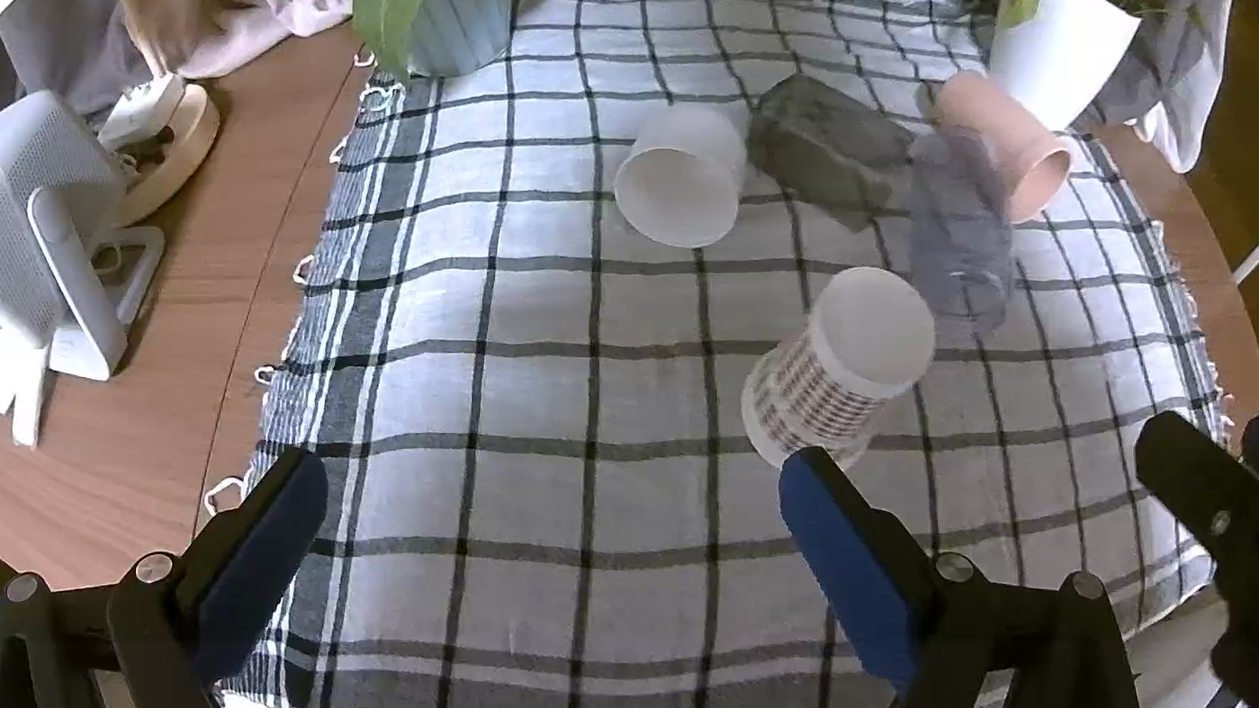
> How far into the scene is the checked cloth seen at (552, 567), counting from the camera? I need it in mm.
about 238 mm
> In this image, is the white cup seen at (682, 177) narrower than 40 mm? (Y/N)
N
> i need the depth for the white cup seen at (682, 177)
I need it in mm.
about 284 mm
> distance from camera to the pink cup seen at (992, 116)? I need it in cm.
about 28.5 cm
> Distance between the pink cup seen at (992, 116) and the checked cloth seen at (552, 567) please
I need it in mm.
about 405 mm
